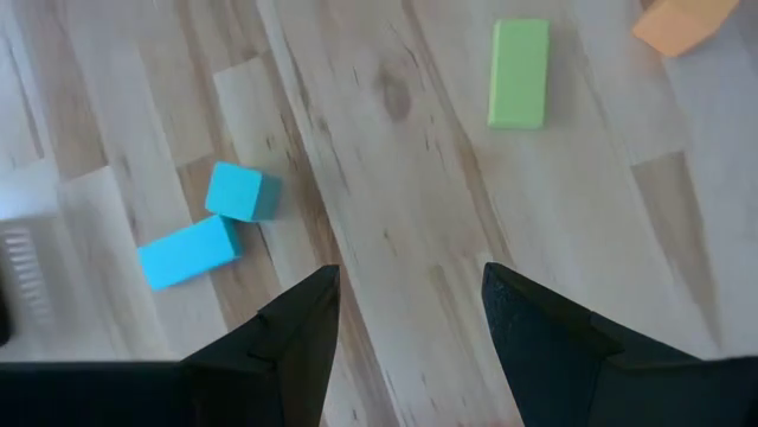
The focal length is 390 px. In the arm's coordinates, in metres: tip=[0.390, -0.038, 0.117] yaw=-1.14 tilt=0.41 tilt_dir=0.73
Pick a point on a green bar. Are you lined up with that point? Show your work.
Green bar: pixel (519, 71)
Going straight down, the gripper lands at: (425, 257)
Error right in the image ≈ 0.055 m
Error up in the image ≈ 0.108 m
Image right, in the arm's axes = (cos(yaw), sin(yaw)) = (cos(-1.14), sin(-1.14)) = (0.418, -0.909)
Image up, in the arm's axes = (-sin(yaw), cos(yaw)) = (0.909, 0.418)
Move = error right × image right + error up × image up = 0.055 × (0.418, -0.909) + 0.108 × (0.909, 0.418) = (0.121, -0.005) m
Goal = tip + move = (0.390, -0.038) + (0.121, -0.005) = (0.511, -0.043) m
Distance to move = √(0.121² + (-0.005)²) = 0.121 m
Lined up (within 0.02 m)? 0.121 ≥ 0.02, so no
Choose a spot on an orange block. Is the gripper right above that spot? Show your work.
Orange block: pixel (681, 24)
Going straight down, the gripper lands at: (425, 257)
Error right in the image ≈ 0.137 m
Error up in the image ≈ 0.125 m
Image right, in the arm's axes = (cos(yaw), sin(yaw)) = (cos(-1.14), sin(-1.14)) = (0.418, -0.909)
Image up, in the arm's axes = (-sin(yaw), cos(yaw)) = (0.909, 0.418)
Move = error right × image right + error up × image up = 0.137 × (0.418, -0.909) + 0.125 × (0.909, 0.418) = (0.171, -0.072) m
Goal = tip + move = (0.390, -0.038) + (0.171, -0.072) = (0.561, -0.110) m
Distance to move = √(0.171² + (-0.072)²) = 0.186 m
Lined up (within 0.02 m)? 0.186 ≥ 0.02, so no
